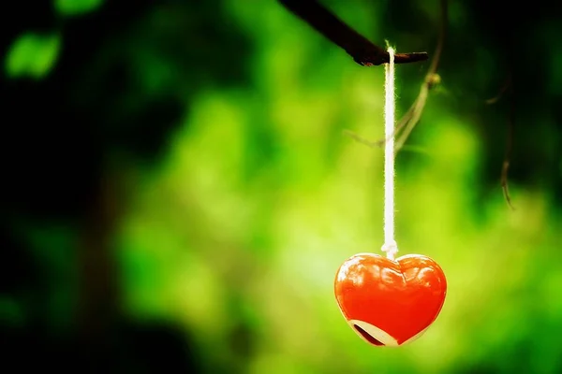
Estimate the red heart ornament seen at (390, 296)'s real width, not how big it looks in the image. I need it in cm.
4 cm.
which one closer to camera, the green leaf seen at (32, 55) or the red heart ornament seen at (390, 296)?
The red heart ornament.
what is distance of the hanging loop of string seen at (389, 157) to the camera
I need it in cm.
33 cm.
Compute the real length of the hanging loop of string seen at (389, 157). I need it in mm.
85 mm.
